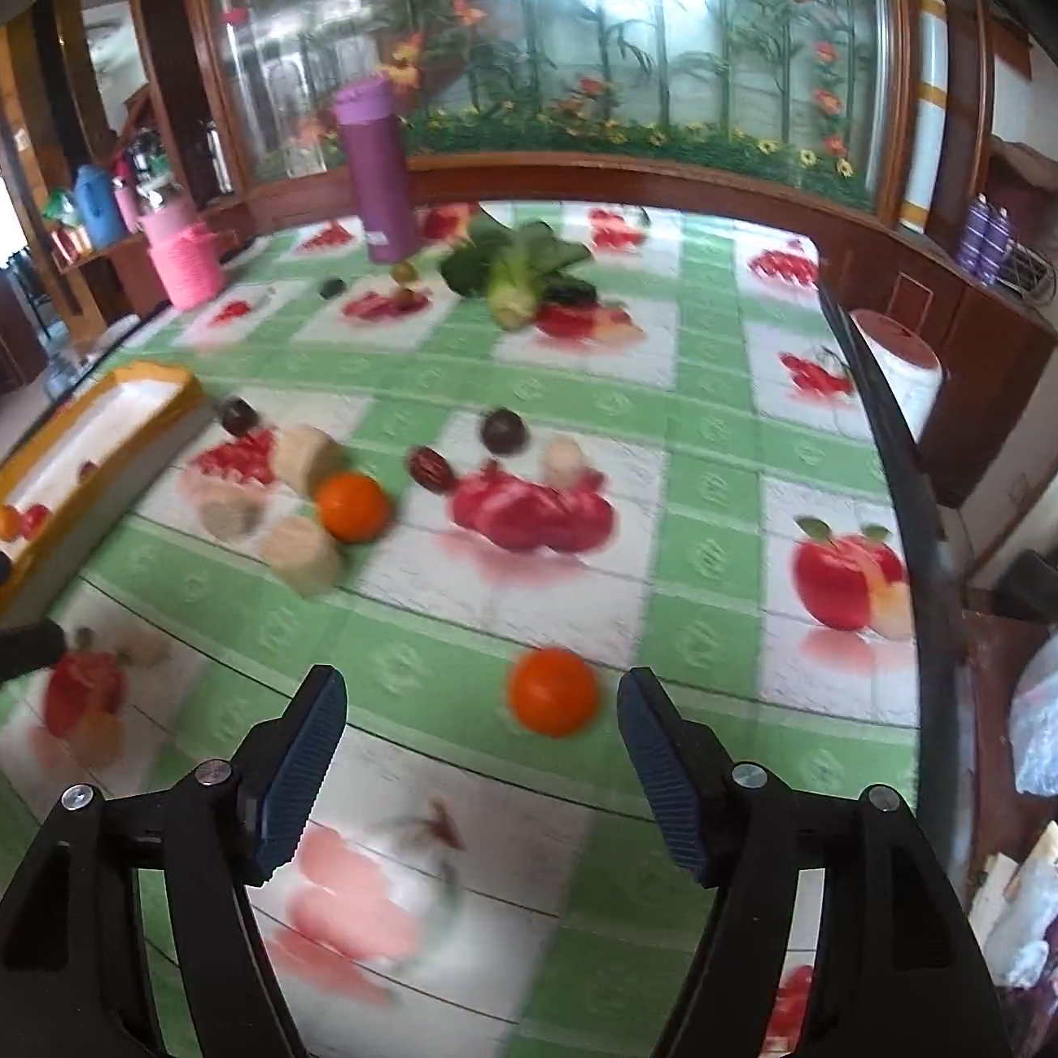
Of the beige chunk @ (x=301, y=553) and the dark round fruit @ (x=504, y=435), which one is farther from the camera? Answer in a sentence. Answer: The dark round fruit is deeper.
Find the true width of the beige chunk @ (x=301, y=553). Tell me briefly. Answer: The beige chunk @ (x=301, y=553): about 4.0 cm.
